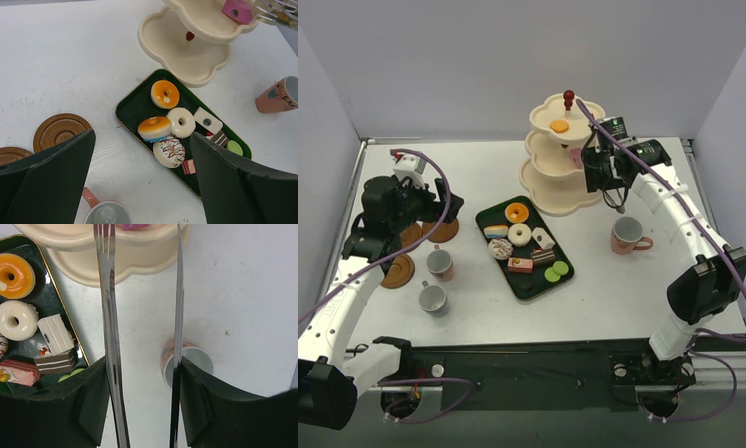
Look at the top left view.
Question: Does reaching the pink sweet at <234, 9> mean moving the hand left or right?
1: left
2: right
Answer: 2

Question: What distance separates the pink sweet at <234, 9> from the camera?
1: 18.3 centimetres
2: 178.1 centimetres
3: 39.0 centimetres
4: 83.4 centimetres
Answer: 3

